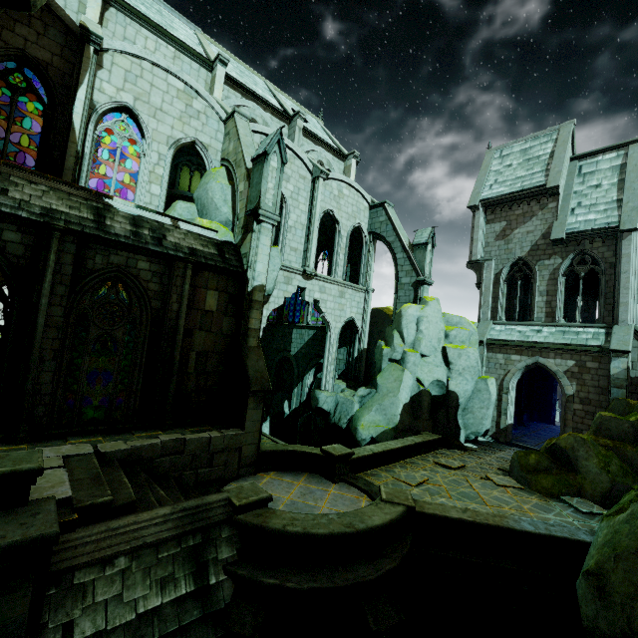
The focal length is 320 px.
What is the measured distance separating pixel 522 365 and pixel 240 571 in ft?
62.6

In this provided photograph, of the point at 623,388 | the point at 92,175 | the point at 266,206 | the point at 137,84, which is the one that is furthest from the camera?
the point at 92,175

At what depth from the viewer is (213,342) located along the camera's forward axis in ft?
38.9

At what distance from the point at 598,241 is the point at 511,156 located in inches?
370

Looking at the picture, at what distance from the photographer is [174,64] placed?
17.6m

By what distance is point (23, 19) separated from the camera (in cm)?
1108

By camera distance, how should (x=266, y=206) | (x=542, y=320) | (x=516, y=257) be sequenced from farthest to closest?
(x=516, y=257)
(x=542, y=320)
(x=266, y=206)

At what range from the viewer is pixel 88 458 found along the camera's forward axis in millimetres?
7766

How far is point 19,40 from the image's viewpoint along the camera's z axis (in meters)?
11.0

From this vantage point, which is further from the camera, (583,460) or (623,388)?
(623,388)

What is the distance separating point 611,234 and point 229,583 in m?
23.4

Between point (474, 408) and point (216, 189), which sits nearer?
point (216, 189)

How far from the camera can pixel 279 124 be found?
22438mm

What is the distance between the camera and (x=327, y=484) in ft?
36.9

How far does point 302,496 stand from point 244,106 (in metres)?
22.5

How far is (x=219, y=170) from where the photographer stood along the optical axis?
15172mm

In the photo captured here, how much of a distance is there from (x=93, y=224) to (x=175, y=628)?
396 inches

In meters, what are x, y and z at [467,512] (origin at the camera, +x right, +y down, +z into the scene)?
(4.08, 5.34, 8.79)

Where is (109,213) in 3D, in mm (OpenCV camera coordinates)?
(-6701, -3359, 10188)

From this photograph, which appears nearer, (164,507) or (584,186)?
(164,507)

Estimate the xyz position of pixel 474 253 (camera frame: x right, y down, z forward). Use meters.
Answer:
(11.09, -4.67, 22.81)

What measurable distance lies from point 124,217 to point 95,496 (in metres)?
8.30

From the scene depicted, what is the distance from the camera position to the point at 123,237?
986 cm
